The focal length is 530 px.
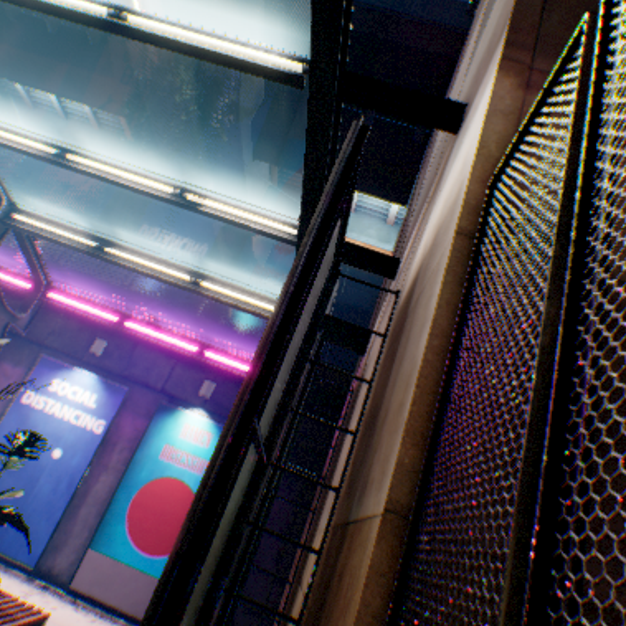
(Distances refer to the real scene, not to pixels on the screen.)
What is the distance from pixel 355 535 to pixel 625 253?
2165 millimetres

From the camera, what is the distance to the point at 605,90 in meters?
1.60

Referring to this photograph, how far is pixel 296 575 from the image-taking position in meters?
8.94

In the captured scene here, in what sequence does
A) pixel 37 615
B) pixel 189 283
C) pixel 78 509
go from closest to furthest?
pixel 37 615 → pixel 189 283 → pixel 78 509

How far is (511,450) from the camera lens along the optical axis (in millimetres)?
2568

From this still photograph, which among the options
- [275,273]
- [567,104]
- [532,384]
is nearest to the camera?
[532,384]

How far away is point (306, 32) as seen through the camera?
1526 cm

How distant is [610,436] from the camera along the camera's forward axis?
103 inches

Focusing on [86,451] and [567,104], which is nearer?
[567,104]

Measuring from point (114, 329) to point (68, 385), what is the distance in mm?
1829

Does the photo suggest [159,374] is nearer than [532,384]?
No

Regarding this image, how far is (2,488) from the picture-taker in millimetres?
13460

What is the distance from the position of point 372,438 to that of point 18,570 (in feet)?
40.8

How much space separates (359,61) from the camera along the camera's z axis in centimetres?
1551

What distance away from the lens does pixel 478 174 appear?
3.13 metres

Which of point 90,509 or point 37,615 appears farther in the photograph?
point 90,509

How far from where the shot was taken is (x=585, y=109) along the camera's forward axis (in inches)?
68.4

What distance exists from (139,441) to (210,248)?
11902mm

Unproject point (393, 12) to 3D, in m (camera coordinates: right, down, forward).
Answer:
(2.42, -9.00, 14.64)

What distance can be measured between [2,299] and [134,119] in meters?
8.38

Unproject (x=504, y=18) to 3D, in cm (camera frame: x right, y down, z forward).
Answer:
(158, -243, 405)

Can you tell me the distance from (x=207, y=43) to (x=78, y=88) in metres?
16.5

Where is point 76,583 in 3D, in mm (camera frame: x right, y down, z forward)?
(-5317, 5934, 12870)
